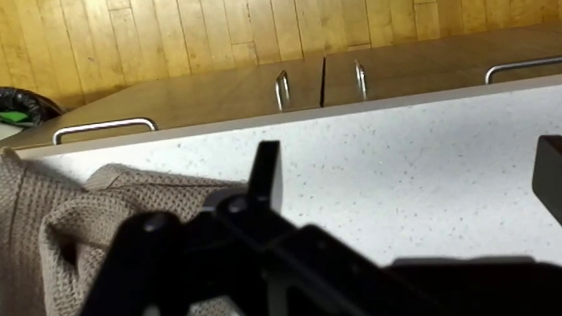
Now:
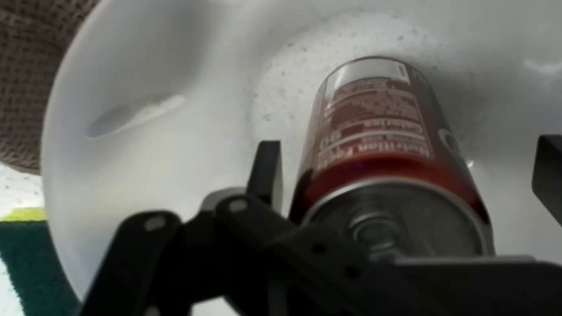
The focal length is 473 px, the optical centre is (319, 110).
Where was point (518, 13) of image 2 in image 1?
out of view
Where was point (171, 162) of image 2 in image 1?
out of view
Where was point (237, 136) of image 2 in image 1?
out of view
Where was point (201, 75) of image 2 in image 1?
out of view
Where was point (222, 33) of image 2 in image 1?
out of view
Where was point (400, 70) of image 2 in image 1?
out of view
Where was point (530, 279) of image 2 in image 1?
on the gripper
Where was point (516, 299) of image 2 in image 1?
on the gripper
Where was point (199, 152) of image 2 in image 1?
out of view
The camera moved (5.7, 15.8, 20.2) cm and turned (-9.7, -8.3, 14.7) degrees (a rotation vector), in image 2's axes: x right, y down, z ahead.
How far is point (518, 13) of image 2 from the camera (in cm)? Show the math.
Same point in image 1: out of view, so can't triangulate
Estimated depth ≈ 19.0 cm
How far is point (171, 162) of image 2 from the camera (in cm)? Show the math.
Same point in image 1: out of view, so can't triangulate
Estimated depth ≈ 19.7 cm
